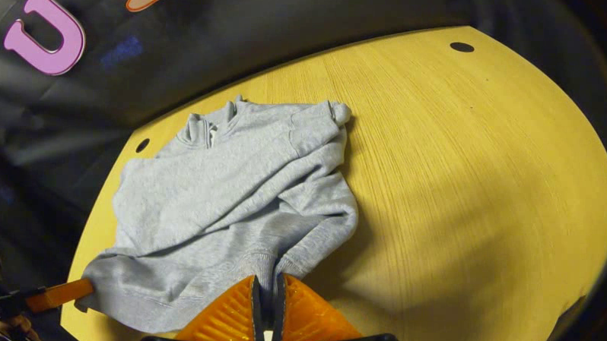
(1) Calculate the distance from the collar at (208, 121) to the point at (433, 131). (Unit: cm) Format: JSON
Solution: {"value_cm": 41.9}
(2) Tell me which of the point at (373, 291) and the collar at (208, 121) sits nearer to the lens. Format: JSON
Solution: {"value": "point at (373, 291)"}
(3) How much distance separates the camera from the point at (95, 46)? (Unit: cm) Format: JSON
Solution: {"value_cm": 33.1}
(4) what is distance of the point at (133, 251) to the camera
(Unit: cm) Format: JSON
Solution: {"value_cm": 26.9}
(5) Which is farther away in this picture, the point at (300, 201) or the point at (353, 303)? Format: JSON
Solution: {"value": "point at (300, 201)"}
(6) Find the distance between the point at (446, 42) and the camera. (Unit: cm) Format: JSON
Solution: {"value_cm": 40.3}
